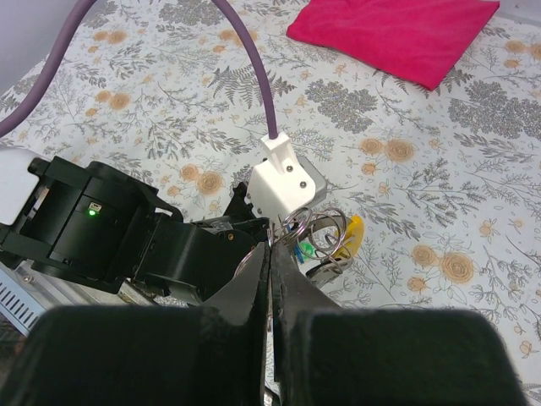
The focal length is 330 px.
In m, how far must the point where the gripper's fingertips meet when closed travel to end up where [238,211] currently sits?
0.19

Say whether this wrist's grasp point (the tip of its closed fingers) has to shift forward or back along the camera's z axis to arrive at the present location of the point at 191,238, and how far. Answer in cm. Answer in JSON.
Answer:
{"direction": "forward", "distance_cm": 5.7}

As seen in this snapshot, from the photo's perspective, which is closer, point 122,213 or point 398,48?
point 122,213

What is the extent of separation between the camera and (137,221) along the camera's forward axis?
0.24 meters

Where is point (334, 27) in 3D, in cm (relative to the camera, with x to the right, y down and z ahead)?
(10.7, -31.5, 57.7)

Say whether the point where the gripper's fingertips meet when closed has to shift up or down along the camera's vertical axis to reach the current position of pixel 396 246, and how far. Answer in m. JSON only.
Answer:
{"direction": "down", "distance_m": 0.033}

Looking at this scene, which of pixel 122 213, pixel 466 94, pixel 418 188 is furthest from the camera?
pixel 466 94

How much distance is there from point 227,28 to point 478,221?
0.56 m

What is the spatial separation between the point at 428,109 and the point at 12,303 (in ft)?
2.23

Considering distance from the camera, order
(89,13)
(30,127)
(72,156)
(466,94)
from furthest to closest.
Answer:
(89,13) > (30,127) > (72,156) > (466,94)

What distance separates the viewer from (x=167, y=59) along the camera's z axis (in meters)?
0.63

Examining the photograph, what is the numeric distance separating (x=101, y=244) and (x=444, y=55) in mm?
567

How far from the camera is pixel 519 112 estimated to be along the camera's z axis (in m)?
0.49

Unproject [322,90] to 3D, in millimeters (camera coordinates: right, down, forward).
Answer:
(82, -194, 553)

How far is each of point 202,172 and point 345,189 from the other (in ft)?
0.72

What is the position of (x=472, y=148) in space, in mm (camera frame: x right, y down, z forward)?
(288, -85, 475)

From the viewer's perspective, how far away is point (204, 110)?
568 millimetres

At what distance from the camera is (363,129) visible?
51.2cm

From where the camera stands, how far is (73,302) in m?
0.46

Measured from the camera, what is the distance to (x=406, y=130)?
50.1cm

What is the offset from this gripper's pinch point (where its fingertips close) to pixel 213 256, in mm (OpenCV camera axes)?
(-38, 13, 63)

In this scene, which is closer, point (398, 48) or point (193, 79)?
point (398, 48)

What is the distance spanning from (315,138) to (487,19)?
0.36 m

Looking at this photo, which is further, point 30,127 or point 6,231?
point 30,127

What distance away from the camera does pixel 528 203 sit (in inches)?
17.02

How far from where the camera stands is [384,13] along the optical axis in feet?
1.89

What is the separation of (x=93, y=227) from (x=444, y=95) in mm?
528
